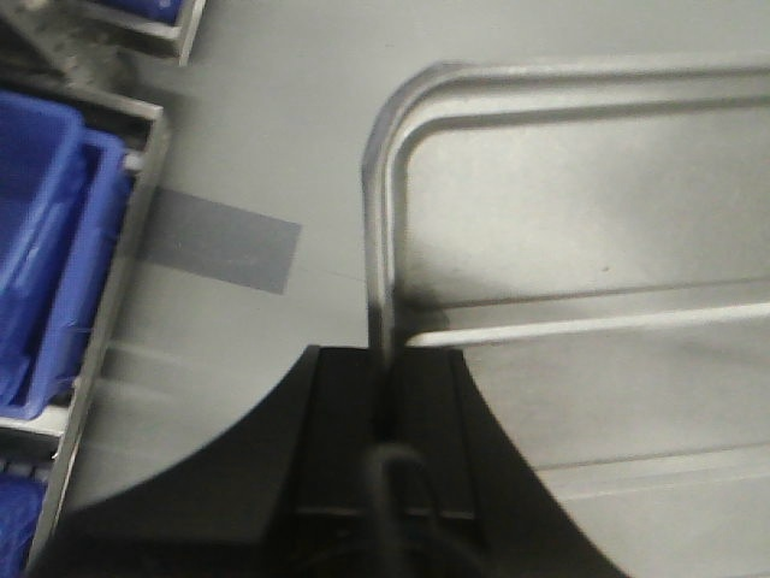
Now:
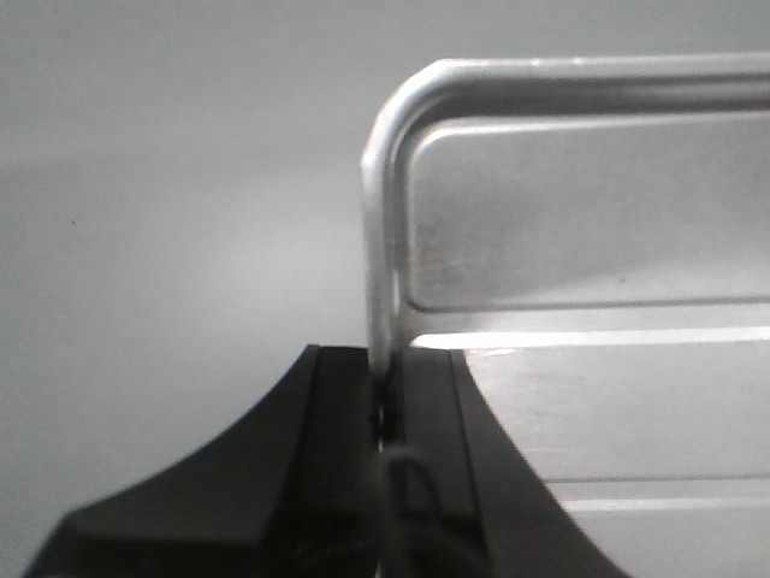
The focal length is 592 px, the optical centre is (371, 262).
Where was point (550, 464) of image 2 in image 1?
[547, 421]
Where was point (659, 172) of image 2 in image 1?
[630, 168]
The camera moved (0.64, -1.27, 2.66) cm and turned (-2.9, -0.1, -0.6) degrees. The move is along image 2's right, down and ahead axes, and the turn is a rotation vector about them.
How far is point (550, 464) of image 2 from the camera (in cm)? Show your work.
Same point in image 1: (547, 421)
Lens distortion: small
With the camera's turn undone = (547, 421) rotated by (2.9, 0.1, 0.6) degrees = (544, 391)
Shift in y = 391 - 464 = -73 px
Pixels from centre = 391 - 262 = 129 px
Depth = (focal length * move down - pixels from centre * move ahead) / shift = (592 * (-1.27) - 129 * 2.66) / (-73) = (-751.84 - 343.14) / (-73) = -1094.98 / (-73) = 15.0 cm
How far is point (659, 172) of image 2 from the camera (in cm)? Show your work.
Same point in image 1: (630, 168)
Lens distortion: small
With the camera's turn undone = (630, 168) rotated by (2.9, 0.1, 0.6) degrees = (635, 140)
Shift in y = 140 - 172 = -32 px
Pixels from centre = 140 - 262 = -122 px
Depth = (focal length * move down - pixels from centre * move ahead) / shift = (592 * (-1.27) - (-122) * 2.66) / (-32) = (-751.84 - (-324.52)) / (-32) = -427.32 / (-32) = 13.4 cm
